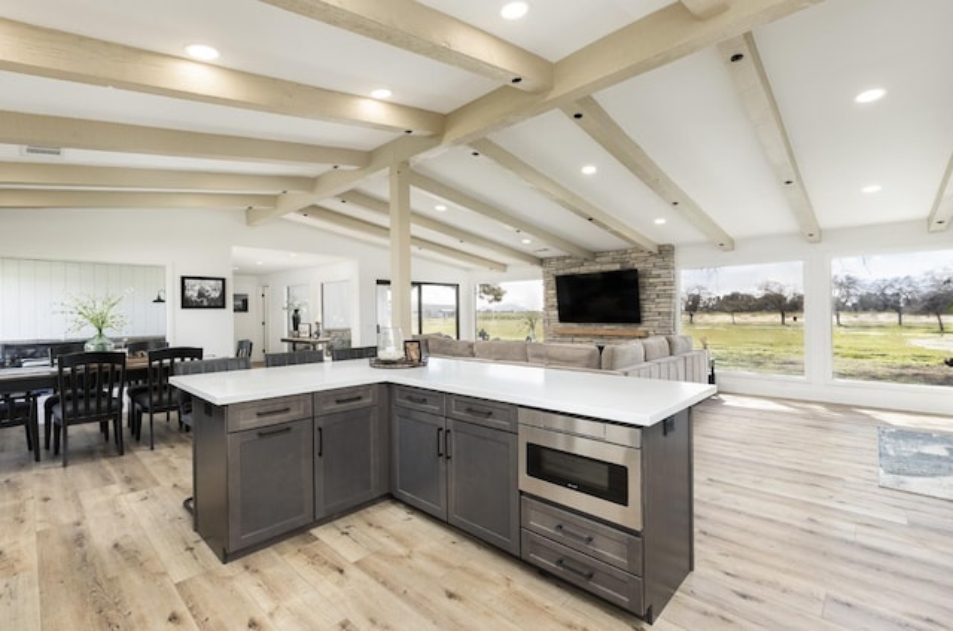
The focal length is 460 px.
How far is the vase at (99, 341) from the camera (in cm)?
464.8
